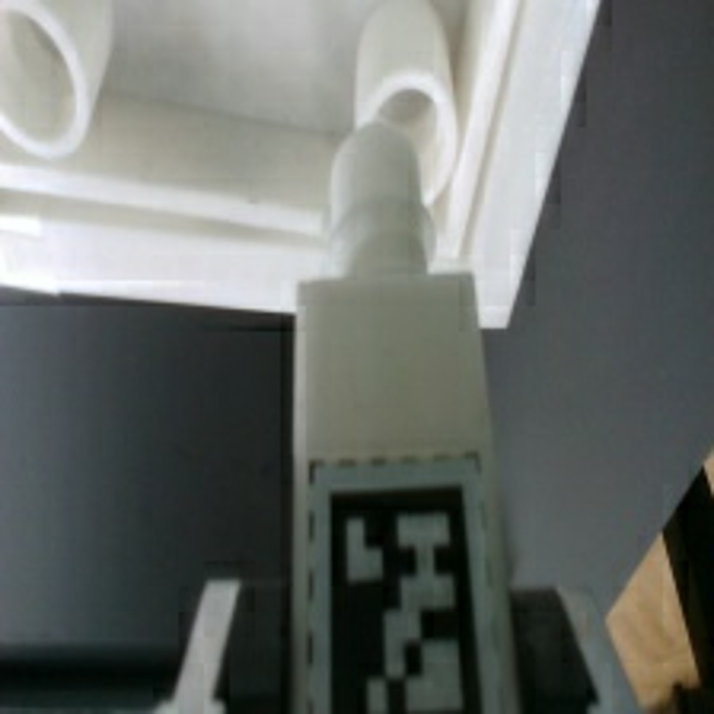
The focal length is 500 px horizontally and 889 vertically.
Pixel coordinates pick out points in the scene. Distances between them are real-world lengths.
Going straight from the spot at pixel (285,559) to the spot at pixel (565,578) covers 204 mm.
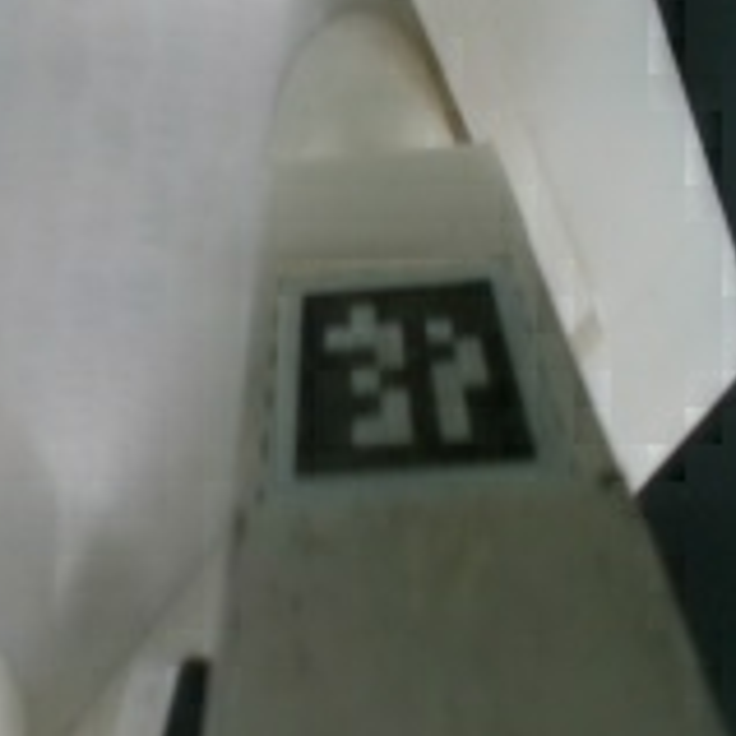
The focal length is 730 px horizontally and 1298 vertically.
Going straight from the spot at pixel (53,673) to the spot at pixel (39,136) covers 73 mm.
